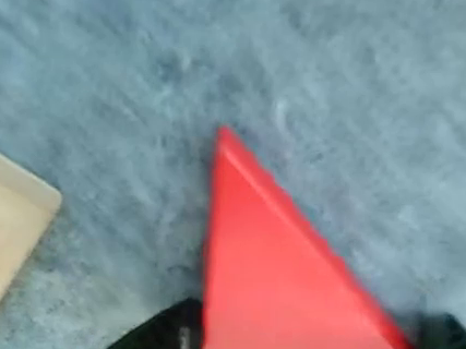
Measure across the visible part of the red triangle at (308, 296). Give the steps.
Physical span: about 3.6 cm
Endpoints: (206, 289), (375, 301)
Apparent span = sqrt((375 - 206)^2 + (301 - 289)^2) = 169 px
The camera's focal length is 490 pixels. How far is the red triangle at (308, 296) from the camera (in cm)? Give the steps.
Distance = focal length * physical span / apparent span = 490 * 3.6 / 169 = 10.4 cm
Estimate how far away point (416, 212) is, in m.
0.096
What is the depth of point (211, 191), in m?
0.100
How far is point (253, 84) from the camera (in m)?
0.087
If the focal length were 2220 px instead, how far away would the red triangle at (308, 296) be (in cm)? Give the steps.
Distance = focal length * physical span / apparent span = 2220 * 3.6 / 169 = 47.3 cm
